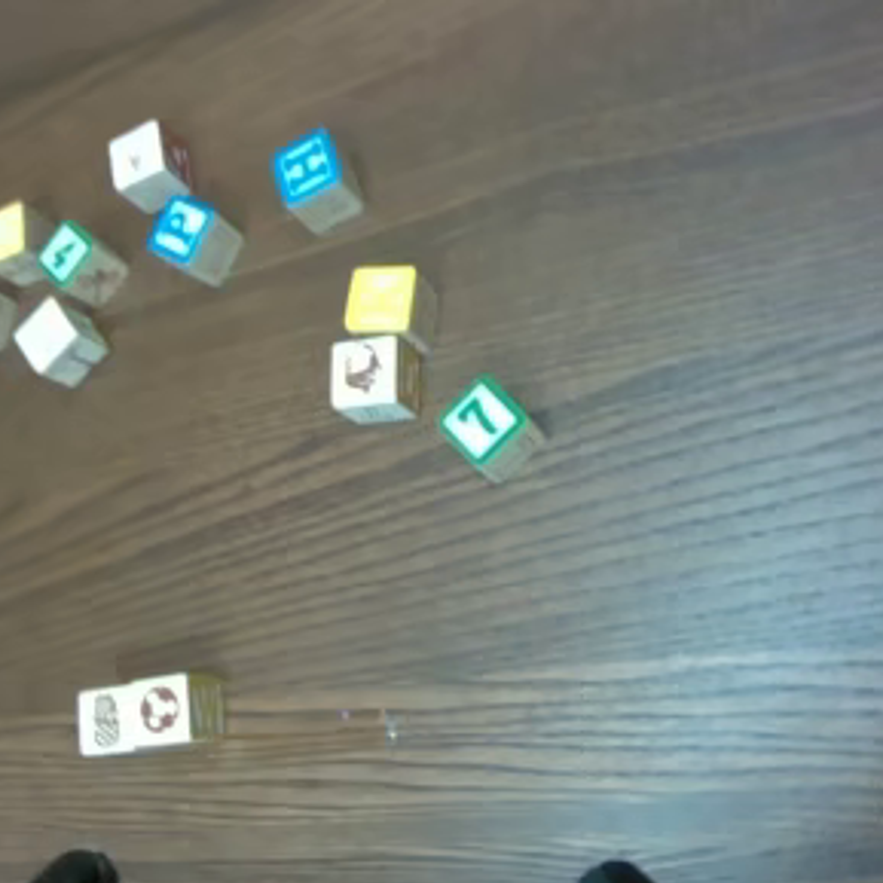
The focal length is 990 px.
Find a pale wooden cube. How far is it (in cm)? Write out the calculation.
Position in the image: (151, 157)
Endpoints: (115, 186), (186, 150)
Size in the image = √((186 − 115)² + (186 − 150)²) = 80 px
Physical size ≈ 4.2 cm
Depth = focal length × physical size ÷ size in the image = 990 × 4.2 ÷ 80 = 52.0 cm
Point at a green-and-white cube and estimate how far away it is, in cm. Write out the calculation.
Position in the image: (84, 264)
Endpoints: (51, 241), (114, 294)
Size in the image = √((114 − 51)² + (294 − 241)²) = 82 px
Physical size ≈ 4.1 cm
Depth = focal length × physical size ÷ size in the image = 990 × 4.1 ÷ 82 = 49.5 cm
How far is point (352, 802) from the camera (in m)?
0.432
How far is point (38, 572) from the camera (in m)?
0.526
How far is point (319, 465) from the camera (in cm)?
46.6
